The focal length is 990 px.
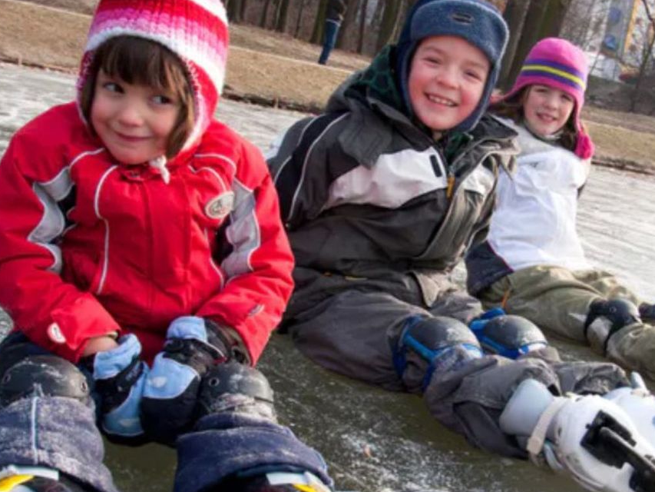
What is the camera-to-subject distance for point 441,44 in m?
2.47

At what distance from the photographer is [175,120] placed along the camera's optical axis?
1.78 meters

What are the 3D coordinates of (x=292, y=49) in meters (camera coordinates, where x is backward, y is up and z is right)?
(-18.48, 3.60, -0.62)

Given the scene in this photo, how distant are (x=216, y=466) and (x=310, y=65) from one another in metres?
11.8

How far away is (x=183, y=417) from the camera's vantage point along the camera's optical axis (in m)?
1.59

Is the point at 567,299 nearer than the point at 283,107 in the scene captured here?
Yes

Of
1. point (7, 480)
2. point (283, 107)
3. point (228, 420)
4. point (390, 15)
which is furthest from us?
point (390, 15)

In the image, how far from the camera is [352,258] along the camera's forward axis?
244cm

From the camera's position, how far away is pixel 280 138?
2.56 metres

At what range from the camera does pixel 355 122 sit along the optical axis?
2395mm

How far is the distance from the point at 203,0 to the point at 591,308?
161 centimetres

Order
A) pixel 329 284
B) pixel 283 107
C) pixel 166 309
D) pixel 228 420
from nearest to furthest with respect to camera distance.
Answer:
pixel 228 420 < pixel 166 309 < pixel 329 284 < pixel 283 107

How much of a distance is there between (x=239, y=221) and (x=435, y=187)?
0.67 metres

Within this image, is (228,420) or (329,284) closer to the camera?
(228,420)

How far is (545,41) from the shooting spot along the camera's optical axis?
10.8 feet

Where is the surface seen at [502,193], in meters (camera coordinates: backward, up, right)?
(-3.31, 0.18, 0.59)

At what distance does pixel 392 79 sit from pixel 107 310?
1.03 meters

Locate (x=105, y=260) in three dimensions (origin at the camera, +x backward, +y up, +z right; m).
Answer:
(-1.79, -0.03, -0.39)

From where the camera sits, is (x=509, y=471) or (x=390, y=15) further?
(x=390, y=15)

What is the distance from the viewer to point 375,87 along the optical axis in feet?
8.12

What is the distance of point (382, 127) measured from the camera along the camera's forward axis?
242 centimetres

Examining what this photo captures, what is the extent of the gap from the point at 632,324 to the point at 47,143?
179cm

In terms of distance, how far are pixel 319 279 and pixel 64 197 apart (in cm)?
82
